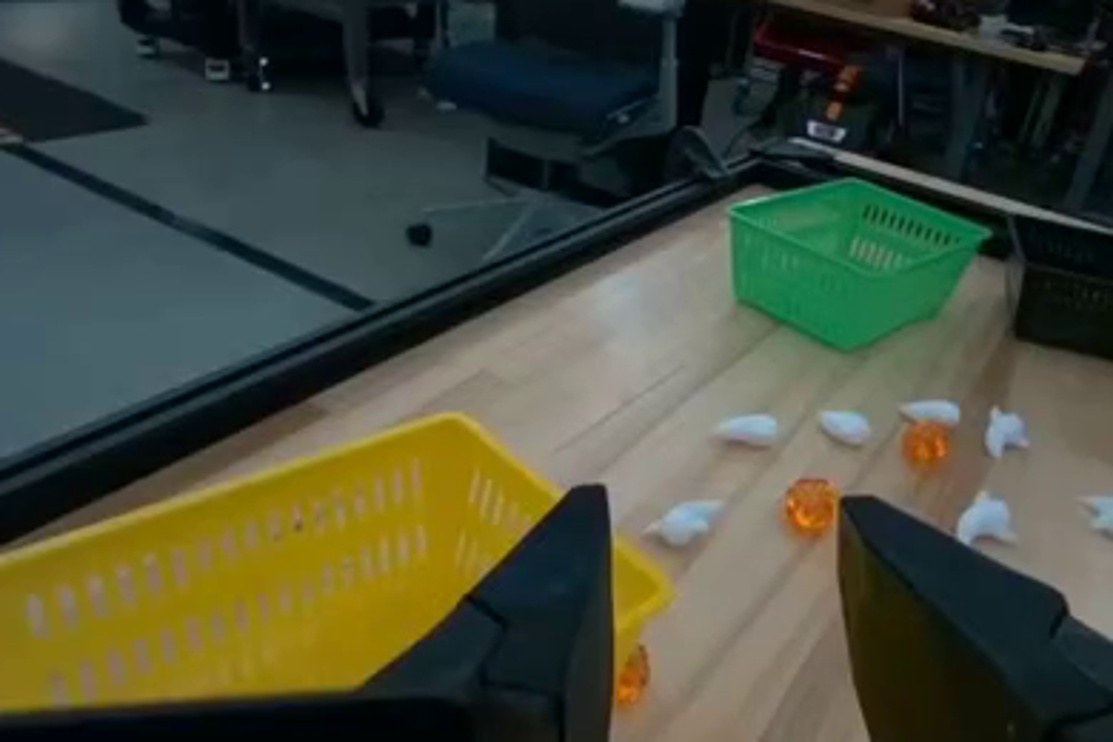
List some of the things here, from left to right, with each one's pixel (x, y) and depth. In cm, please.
- small white plastic figurine: [683, 523], 36.9 cm
- small white plastic figurine: [749, 429], 43.5 cm
- green plastic basket: [849, 263], 50.9 cm
- small white plastic figurine: [849, 426], 45.4 cm
- orange faceted ball: [926, 446], 45.4 cm
- small white plastic figurine: [988, 515], 40.6 cm
- small white plastic figurine: [1005, 429], 47.5 cm

